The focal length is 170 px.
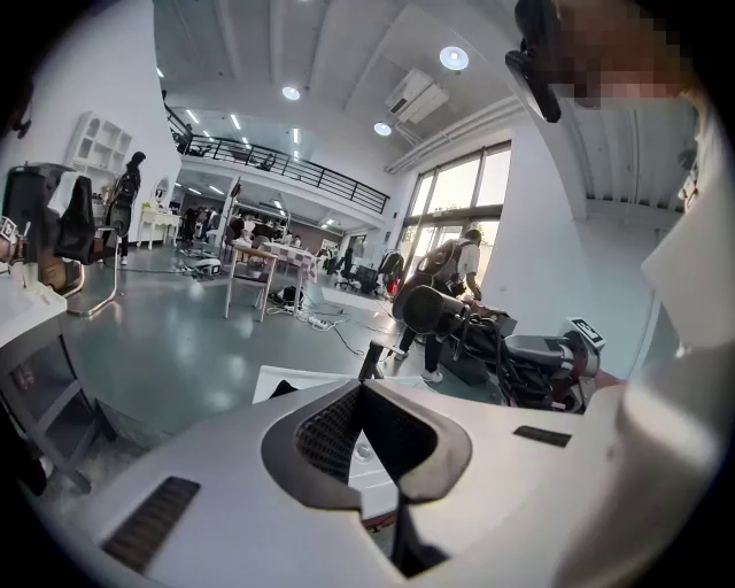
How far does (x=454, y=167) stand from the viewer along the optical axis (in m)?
3.92

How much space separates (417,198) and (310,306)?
5104mm

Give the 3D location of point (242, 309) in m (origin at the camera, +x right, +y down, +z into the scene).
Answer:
(-1.340, 0.173, 1.672)

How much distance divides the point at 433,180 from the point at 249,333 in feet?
19.38

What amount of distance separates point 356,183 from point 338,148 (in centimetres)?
150.3

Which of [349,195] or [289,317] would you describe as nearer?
[289,317]

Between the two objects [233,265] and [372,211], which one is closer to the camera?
[233,265]

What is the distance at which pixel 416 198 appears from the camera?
17.561ft

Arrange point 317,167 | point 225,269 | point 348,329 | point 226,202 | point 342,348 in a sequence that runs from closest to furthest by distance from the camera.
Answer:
point 342,348 < point 348,329 < point 225,269 < point 226,202 < point 317,167

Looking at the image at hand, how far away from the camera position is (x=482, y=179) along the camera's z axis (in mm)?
3076

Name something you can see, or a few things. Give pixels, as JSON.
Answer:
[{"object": "hair dryer", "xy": [431, 310]}]

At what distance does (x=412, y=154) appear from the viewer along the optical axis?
4.58 meters

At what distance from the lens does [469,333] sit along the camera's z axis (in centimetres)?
21.0

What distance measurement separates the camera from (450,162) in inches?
158.03

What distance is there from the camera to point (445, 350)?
6.878 ft

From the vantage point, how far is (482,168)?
9.971 ft

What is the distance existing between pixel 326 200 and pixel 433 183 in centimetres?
356.4

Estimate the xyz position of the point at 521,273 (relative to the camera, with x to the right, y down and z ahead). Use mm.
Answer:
(2223, -283, 1957)
